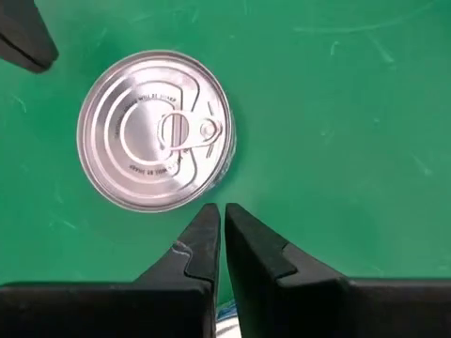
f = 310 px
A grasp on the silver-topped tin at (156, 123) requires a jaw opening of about 82 millimeters.
